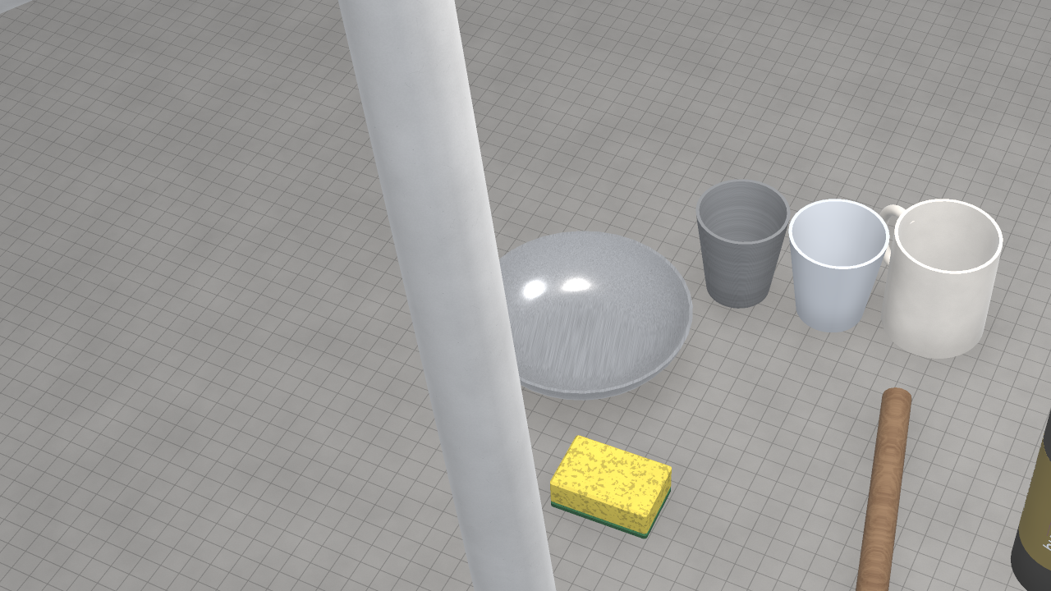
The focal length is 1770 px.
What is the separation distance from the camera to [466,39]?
189.1 centimetres

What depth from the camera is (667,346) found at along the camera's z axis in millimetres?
1551

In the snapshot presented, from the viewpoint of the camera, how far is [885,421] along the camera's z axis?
58.36 inches

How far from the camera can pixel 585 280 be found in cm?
162.1

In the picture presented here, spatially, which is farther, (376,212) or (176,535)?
(376,212)

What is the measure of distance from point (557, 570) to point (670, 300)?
0.946ft

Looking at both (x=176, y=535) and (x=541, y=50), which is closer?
(x=176, y=535)

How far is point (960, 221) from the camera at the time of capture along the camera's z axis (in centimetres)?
155.1

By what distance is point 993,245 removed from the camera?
1.526m

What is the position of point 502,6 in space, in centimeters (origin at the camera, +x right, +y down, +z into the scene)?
(-2.5, -31.4, 192.8)

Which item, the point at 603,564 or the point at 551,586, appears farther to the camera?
the point at 603,564

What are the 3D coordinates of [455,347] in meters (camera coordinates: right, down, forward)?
(-0.035, 0.026, 0.889)

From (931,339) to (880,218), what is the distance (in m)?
0.114

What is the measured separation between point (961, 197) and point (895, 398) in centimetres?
28.9

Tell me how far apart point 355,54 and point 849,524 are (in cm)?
80.6

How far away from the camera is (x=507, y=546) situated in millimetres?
1011

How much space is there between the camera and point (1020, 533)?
1.375 metres

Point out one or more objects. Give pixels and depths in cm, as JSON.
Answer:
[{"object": "sponge", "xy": [611, 486], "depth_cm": 143.5}]
